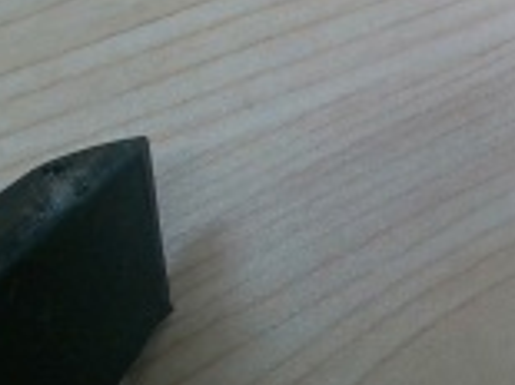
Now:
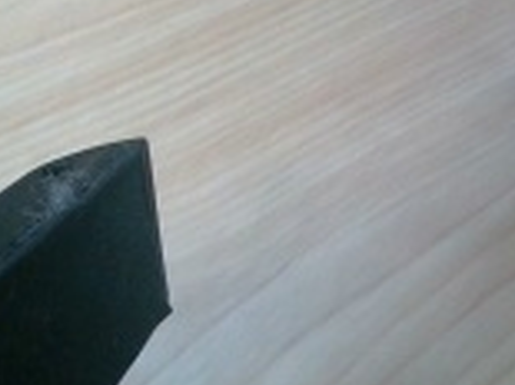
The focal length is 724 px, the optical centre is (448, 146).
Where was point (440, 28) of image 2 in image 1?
out of view
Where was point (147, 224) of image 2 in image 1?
on the gripper
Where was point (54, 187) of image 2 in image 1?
on the gripper
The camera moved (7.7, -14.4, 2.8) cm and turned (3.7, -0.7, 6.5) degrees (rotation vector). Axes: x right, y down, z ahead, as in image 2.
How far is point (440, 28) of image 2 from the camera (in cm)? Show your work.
In image 1: out of view, so can't triangulate
Depth ≈ 16.9 cm
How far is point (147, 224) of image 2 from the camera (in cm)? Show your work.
In image 1: it moves with the camera, so can't triangulate
Depth ≈ 8.2 cm
